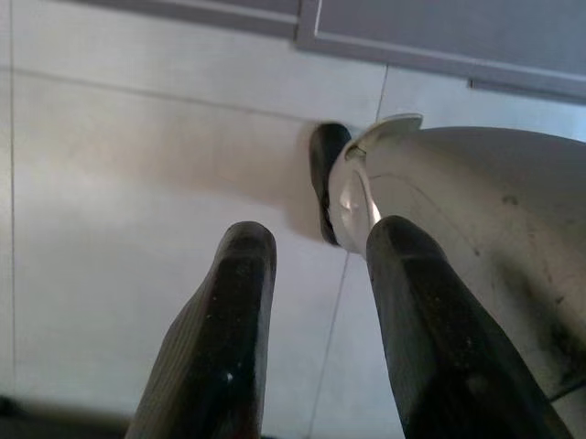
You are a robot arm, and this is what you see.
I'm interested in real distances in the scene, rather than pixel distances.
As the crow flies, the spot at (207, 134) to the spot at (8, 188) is 342 mm.
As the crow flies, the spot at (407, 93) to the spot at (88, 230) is 555 mm.
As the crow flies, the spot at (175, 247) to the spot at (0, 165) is 307 mm.
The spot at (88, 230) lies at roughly 616 mm from the camera.
